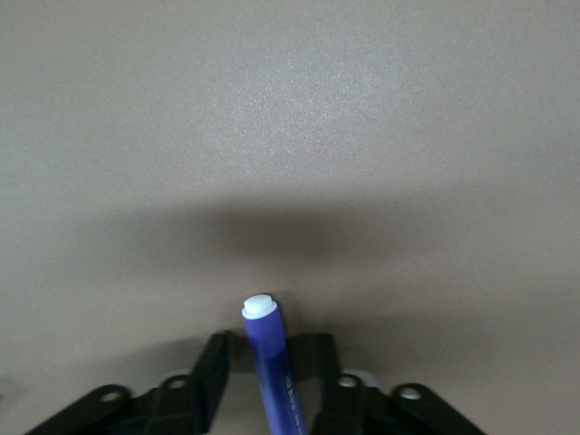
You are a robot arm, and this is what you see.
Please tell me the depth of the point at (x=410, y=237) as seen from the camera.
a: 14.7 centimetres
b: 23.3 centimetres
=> a
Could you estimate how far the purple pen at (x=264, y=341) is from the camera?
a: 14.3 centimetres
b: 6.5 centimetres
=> a
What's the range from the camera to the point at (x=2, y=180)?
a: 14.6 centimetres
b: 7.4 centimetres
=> a
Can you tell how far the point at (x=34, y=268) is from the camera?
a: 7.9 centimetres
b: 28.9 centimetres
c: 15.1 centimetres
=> c
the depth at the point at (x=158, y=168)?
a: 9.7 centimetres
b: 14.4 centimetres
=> b
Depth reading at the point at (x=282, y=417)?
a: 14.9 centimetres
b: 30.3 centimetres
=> a
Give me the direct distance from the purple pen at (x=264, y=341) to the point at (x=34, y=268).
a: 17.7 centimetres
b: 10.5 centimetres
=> b
